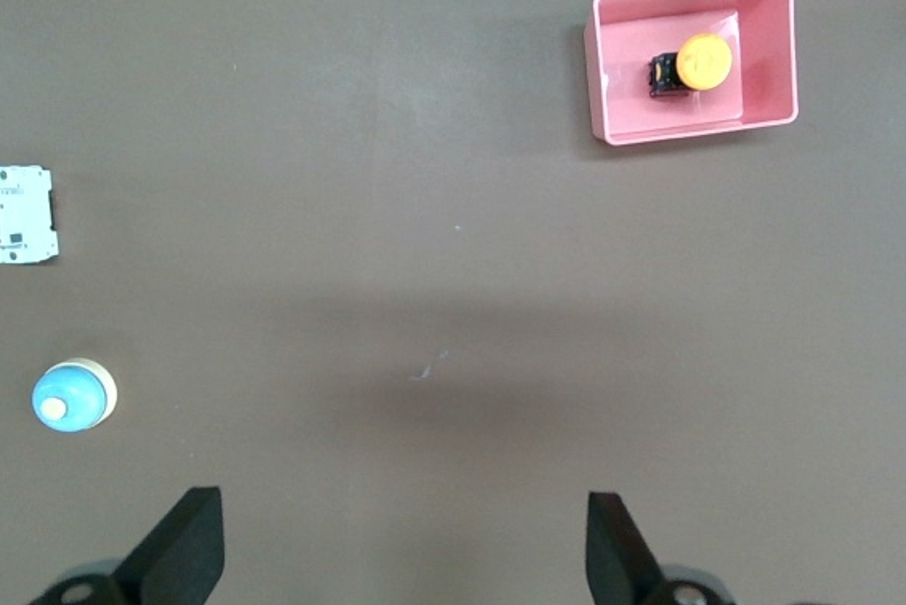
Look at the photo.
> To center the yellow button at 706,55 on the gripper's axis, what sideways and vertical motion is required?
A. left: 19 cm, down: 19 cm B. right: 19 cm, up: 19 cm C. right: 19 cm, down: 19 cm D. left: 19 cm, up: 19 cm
B
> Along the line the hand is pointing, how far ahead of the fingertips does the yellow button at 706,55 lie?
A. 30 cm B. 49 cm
A
